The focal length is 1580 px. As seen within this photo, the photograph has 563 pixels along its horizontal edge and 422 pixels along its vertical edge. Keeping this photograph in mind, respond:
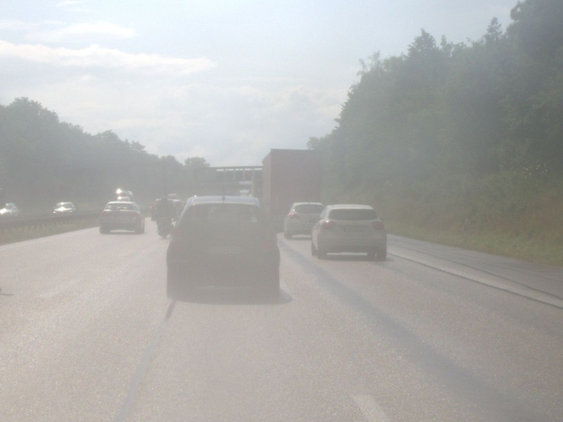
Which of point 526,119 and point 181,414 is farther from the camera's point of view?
point 526,119

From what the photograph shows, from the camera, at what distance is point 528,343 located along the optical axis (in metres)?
16.8

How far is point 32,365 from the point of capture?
14.2 metres

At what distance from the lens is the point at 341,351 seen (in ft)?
51.7

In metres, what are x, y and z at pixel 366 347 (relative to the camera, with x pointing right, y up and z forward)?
(0.87, -1.39, 16.22)

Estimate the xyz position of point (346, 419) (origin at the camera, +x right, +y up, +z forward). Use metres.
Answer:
(0.44, -1.41, 10.81)

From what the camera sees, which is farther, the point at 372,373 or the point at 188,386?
the point at 372,373

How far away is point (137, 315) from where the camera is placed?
20279 mm

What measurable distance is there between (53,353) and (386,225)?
25.3 metres

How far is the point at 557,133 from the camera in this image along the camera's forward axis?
3079 inches

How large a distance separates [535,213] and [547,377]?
5040cm

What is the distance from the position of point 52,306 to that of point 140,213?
159 ft

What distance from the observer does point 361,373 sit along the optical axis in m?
13.8

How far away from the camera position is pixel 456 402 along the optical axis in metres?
12.0

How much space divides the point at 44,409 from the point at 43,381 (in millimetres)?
1860

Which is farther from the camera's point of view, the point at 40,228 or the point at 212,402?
the point at 40,228

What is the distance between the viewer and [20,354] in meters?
14.9

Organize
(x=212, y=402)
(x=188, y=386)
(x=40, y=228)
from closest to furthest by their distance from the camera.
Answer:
(x=212, y=402), (x=188, y=386), (x=40, y=228)

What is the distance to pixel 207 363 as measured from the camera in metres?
14.5

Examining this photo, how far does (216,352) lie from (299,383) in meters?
2.65

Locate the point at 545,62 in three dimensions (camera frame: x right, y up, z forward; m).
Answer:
(11.72, 6.56, 70.76)

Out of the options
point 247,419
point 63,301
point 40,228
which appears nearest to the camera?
point 247,419

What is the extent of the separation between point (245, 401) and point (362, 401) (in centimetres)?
87
